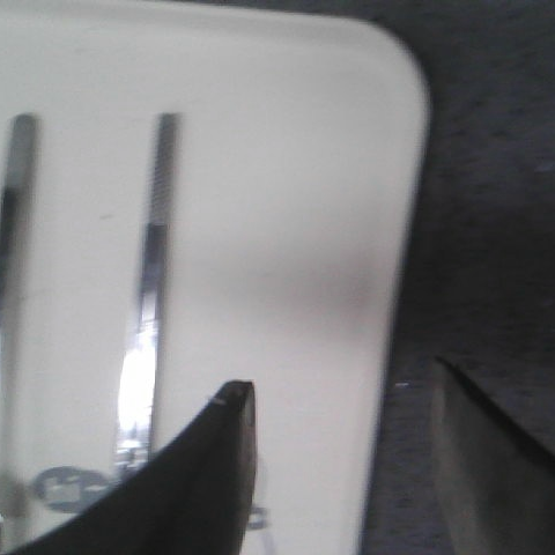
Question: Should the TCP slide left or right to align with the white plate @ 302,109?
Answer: left

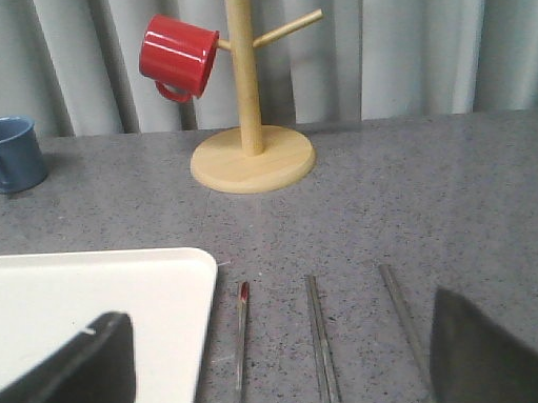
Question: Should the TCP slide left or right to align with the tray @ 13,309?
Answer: left

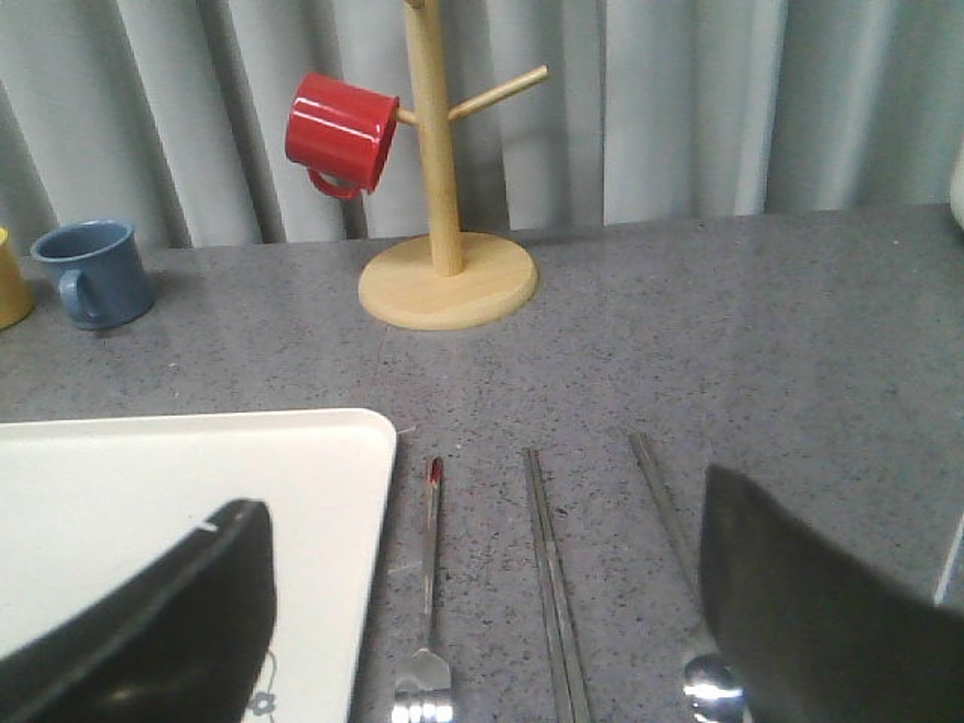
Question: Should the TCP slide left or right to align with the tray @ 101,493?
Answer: left

